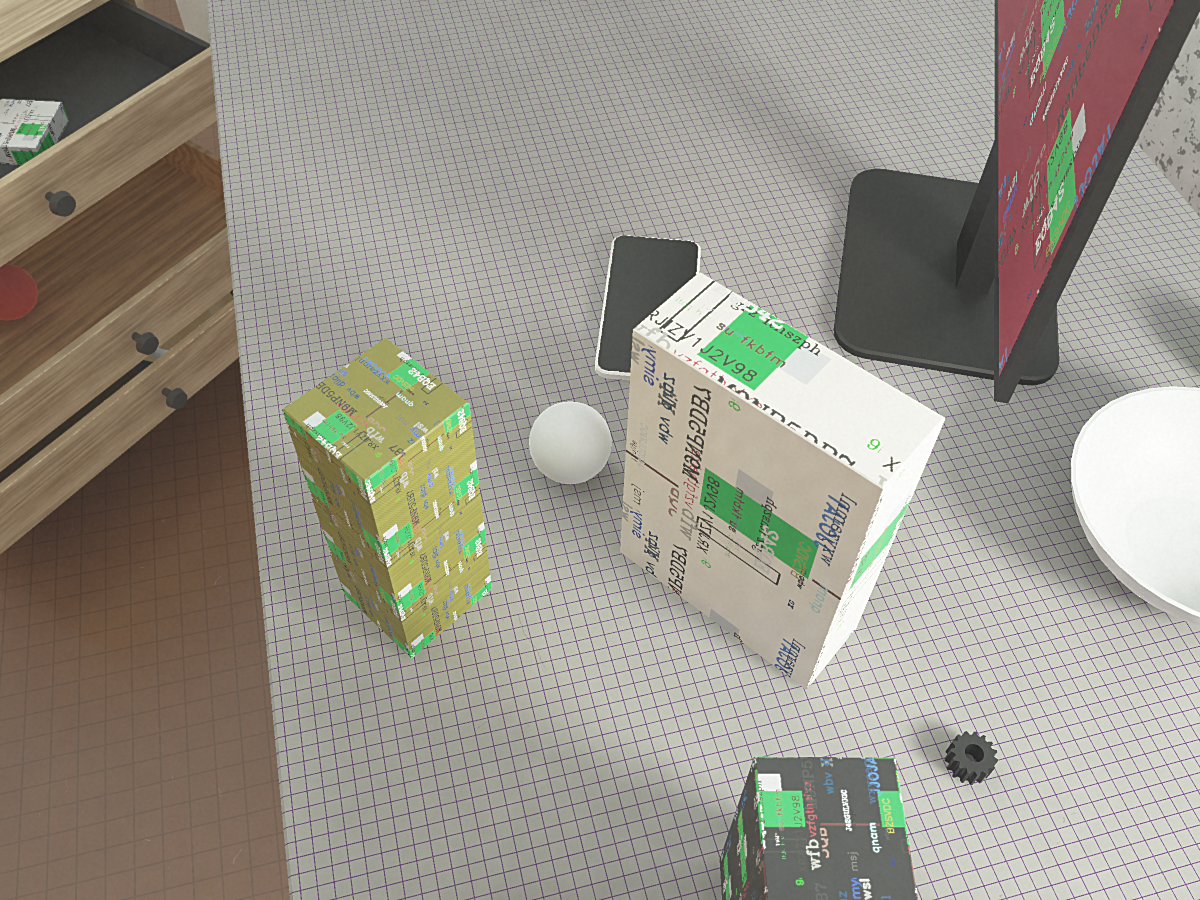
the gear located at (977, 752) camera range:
665 millimeters
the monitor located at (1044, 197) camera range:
612 millimeters
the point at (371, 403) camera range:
578 millimeters
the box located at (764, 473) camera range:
578 millimeters
